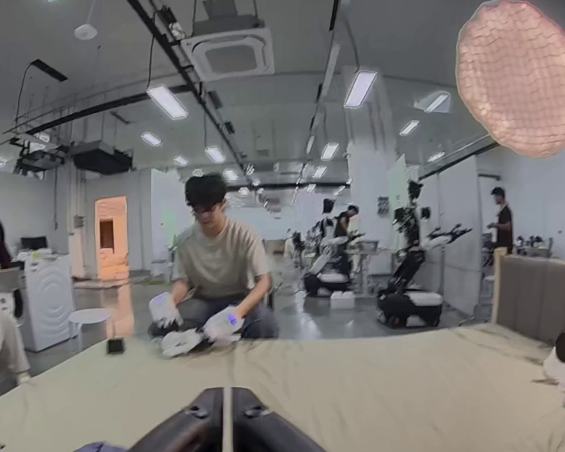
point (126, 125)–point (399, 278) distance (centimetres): 745.2
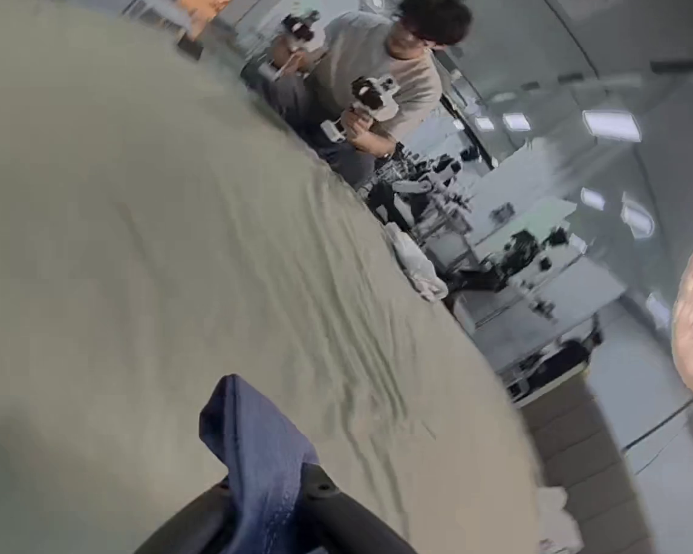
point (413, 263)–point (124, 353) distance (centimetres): 89.5
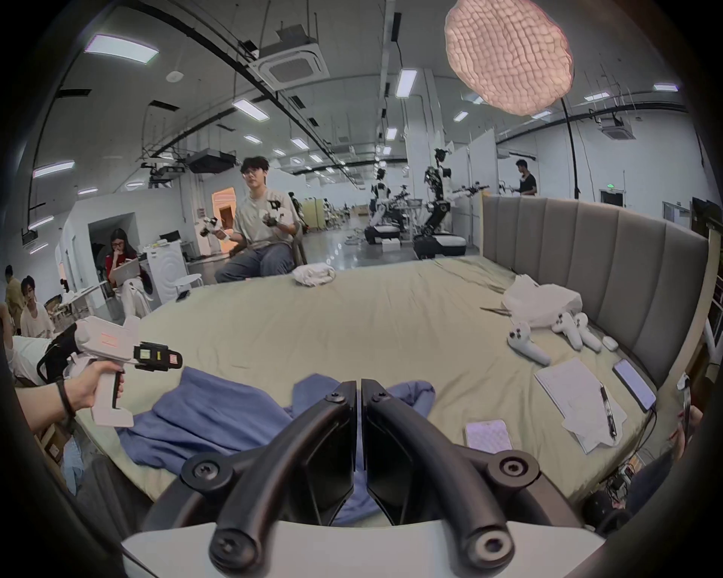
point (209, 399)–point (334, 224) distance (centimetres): 649.0
